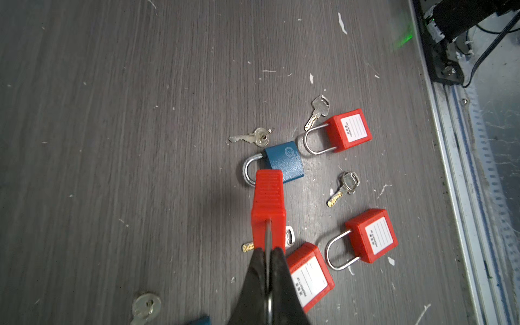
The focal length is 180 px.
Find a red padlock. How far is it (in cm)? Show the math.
Location: (345, 126)
Edges: (304, 146), (366, 122)
Size in the image = √((366 - 304)² + (146 - 122)²) = 66 px
Physical size ≈ 8.0 cm
Distance from the camera = focal length × physical size / size in the image = 180 × 8.0 / 66 = 21.8 cm
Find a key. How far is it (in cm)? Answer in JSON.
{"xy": [320, 103], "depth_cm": 22.8}
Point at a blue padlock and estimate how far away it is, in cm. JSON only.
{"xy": [282, 155], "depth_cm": 18.5}
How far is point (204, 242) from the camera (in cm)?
16.2
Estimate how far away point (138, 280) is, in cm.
14.3
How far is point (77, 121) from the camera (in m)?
0.151
